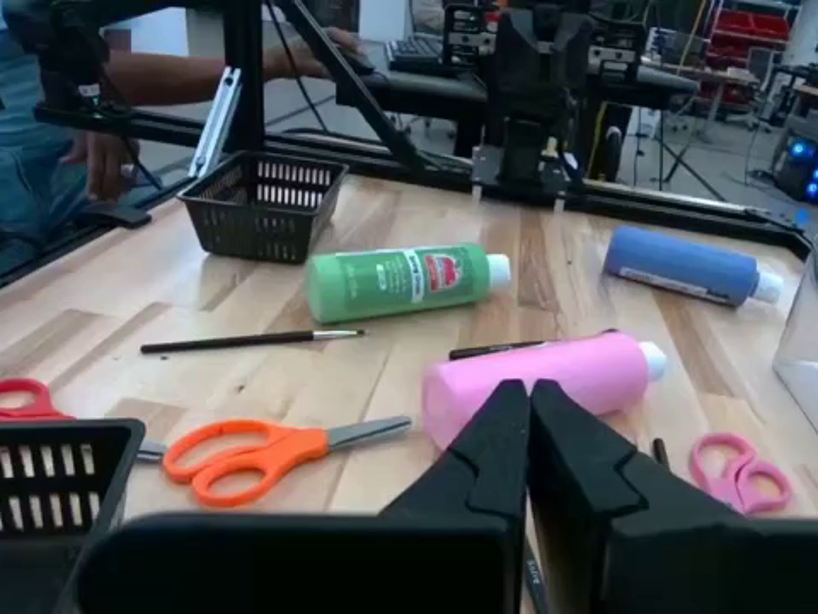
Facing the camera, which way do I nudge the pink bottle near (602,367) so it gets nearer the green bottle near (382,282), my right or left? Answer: Right
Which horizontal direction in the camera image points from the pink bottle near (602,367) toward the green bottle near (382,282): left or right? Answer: Left
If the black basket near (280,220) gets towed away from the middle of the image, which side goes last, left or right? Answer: Right
